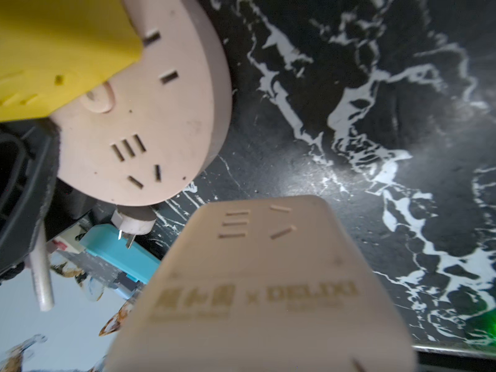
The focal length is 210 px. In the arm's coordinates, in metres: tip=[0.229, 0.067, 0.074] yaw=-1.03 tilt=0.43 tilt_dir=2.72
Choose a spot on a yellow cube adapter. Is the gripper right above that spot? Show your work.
Yellow cube adapter: pixel (55, 45)
Going straight down, the gripper lands at: (305, 206)
Error right in the image ≈ -0.069 m
Error up in the image ≈ 0.091 m
Image right, in the arm's axes = (cos(yaw), sin(yaw)) = (cos(-1.03), sin(-1.03)) = (0.515, -0.857)
Image up, in the arm's axes = (-sin(yaw), cos(yaw)) = (0.857, 0.515)
Move = error right × image right + error up × image up = -0.069 × (0.515, -0.857) + 0.091 × (0.857, 0.515) = (0.042, 0.106) m
New position = tip + move = (0.229, 0.067) + (0.042, 0.106) = (0.271, 0.173) m
Length of the move = √(0.042² + 0.106²) = 0.114 m
Lined up (within 0.02 m)? 0.114 ≥ 0.02, so no
